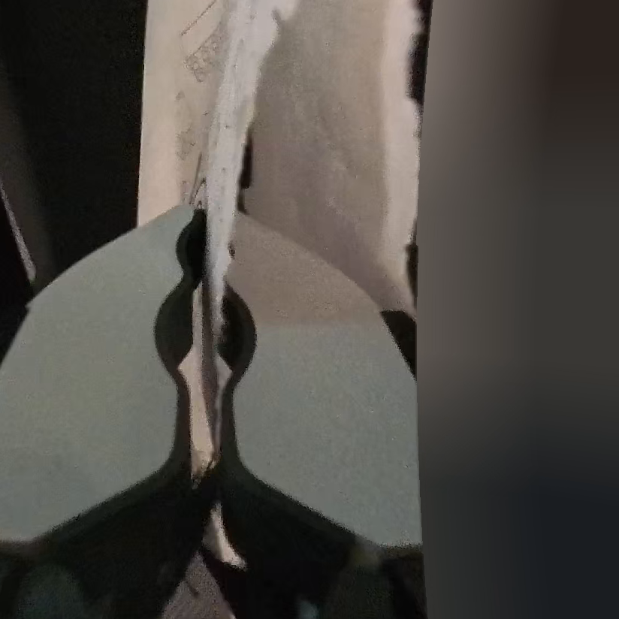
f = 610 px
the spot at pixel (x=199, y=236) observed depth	12 centimetres
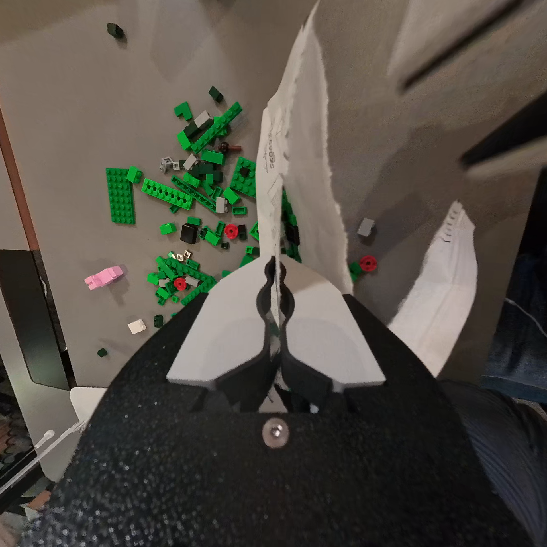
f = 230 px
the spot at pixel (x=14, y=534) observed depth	211 centimetres
